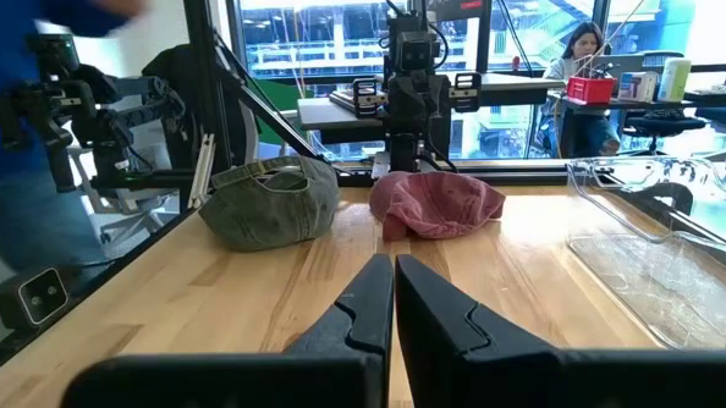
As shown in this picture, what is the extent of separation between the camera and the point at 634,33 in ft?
10.41

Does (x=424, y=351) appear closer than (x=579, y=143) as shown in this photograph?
Yes

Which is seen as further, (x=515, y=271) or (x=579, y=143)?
(x=579, y=143)

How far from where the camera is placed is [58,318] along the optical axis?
0.40 meters

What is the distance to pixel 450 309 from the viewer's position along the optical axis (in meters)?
0.07

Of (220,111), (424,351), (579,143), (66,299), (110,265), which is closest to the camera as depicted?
(424,351)

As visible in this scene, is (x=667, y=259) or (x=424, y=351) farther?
(x=667, y=259)

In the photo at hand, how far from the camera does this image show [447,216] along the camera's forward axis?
22.33 inches

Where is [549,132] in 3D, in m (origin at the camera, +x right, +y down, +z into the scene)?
(1.359, -0.522, 2.878)

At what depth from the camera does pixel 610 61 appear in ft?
8.76

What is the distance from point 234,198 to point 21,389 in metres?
0.27

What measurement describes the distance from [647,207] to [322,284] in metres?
0.52

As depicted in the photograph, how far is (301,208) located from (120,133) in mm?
526

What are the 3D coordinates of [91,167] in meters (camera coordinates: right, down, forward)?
(-0.574, -0.076, 0.822)

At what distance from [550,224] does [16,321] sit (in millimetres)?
650

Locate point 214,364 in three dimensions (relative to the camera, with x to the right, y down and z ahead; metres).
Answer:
(-0.013, 0.014, 0.034)

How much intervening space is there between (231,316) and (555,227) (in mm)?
455

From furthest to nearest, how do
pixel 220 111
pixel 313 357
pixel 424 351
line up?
pixel 220 111 > pixel 424 351 > pixel 313 357

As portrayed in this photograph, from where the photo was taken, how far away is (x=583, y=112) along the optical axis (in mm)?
2615

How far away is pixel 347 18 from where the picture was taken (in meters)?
3.42

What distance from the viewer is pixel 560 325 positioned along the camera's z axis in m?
0.37

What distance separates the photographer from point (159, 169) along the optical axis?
2.985 feet

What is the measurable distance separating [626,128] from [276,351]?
341.1 centimetres
